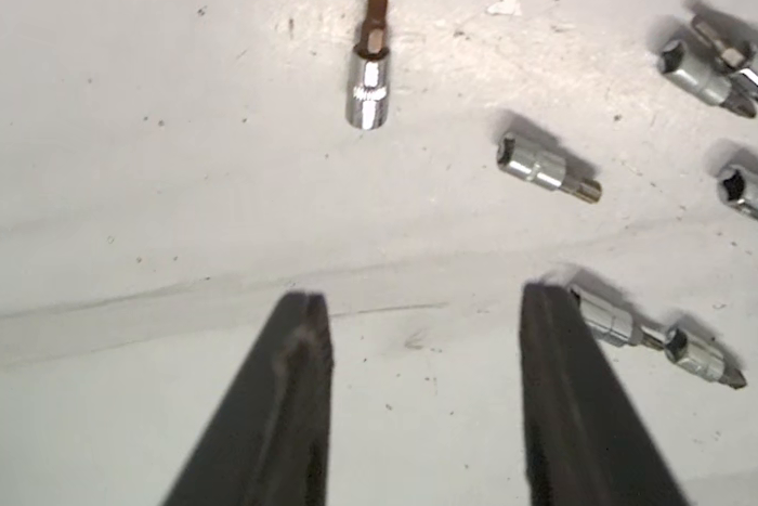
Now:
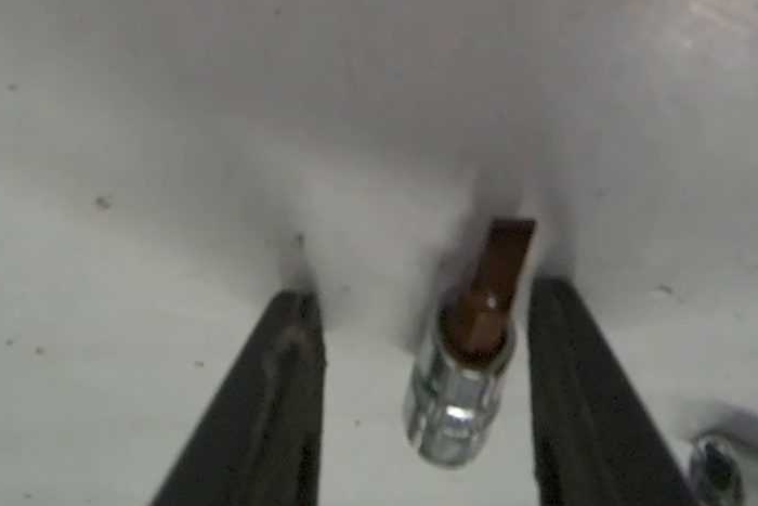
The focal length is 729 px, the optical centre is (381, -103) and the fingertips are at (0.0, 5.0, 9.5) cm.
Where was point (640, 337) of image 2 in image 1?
[454, 66]
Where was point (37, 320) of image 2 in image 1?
[161, 98]
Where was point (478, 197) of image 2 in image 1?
out of view
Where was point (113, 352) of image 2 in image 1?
[198, 117]
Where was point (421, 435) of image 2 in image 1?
[355, 115]
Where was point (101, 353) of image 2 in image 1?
[192, 119]
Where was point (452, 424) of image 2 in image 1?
[365, 102]
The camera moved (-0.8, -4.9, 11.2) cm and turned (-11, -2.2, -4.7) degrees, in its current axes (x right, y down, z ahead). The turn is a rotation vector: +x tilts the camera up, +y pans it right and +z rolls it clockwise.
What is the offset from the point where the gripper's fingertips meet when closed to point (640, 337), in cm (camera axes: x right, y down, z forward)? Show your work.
Match in image 1: (454, 66)
Lens distortion: small
With the camera's turn undone = (454, 66) rotated by (11, 2.2, 4.7) degrees = (472, -70)
Parallax in y = -70 - 337 = -407 px
Pixels from centre = -70 - (-103) = 33 px
Depth = (focal length * move down - pixels from centre * move ahead) / parallax = (729 * (-4.9) - 33 * 11.2) / (-407) = (-3572.1 - 369.6) / (-407) = -3941.7 / (-407) = 9.7 cm
Right of the camera: about 3.4 cm
Down from the camera: about 5.5 cm
Offset = (right, down, depth) - fingertips = (3.4, 5.5, 9.7) - (0.0, 5.0, 9.5) = (3.4, 0.5, 0.2) cm
Would the fingertips close on that exact spot? maybe
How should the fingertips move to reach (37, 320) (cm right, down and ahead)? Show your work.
Match in image 1: (161, 98)
Lens distortion: small
With the camera's turn undone = (161, 98) rotated by (11, 2.2, 4.7) degrees = (188, -65)
Parallax in y = -65 - 320 = -385 px
Pixels from centre = -65 - (-103) = 38 px
Depth = (focal length * move down - pixels from centre * move ahead) / parallax = (729 * (-4.9) - 38 * 11.2) / (-385) = (-3572.1 - 425.6) / (-385) = -3997.7 / (-385) = 10.4 cm
Right of the camera: about -4.9 cm
Down from the camera: about 5.7 cm
Offset = (right, down, depth) - fingertips = (-4.9, 5.7, 10.4) - (0.0, 5.0, 9.5) = (-4.9, 0.7, 0.9) cm
Would the fingertips close on that exact spot? maybe
